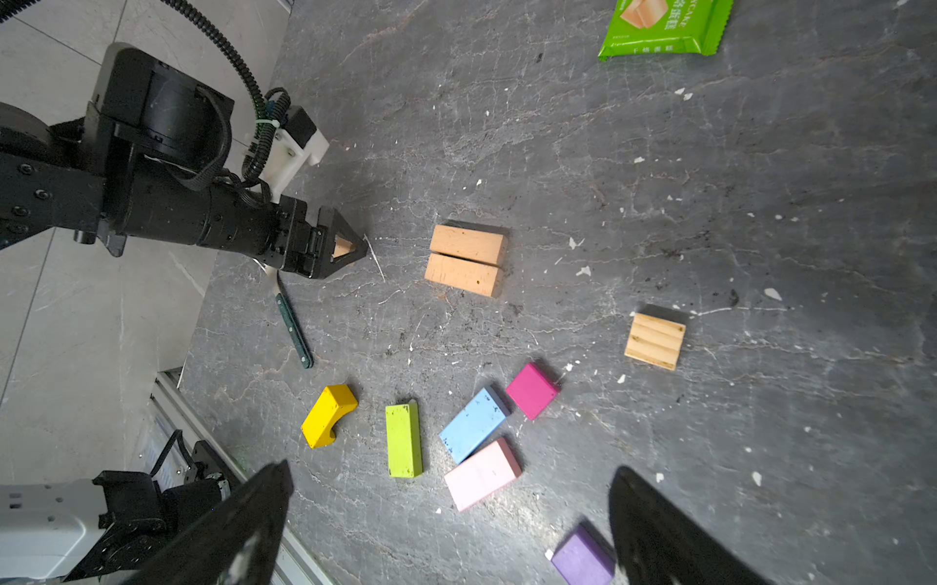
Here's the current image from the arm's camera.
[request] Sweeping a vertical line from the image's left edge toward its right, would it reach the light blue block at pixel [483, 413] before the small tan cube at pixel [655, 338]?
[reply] yes
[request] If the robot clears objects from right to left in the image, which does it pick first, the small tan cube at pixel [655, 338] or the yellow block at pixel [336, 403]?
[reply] the small tan cube
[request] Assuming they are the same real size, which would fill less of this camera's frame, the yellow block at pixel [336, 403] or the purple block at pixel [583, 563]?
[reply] the yellow block
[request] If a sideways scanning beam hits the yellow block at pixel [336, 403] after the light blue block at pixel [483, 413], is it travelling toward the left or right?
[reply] left
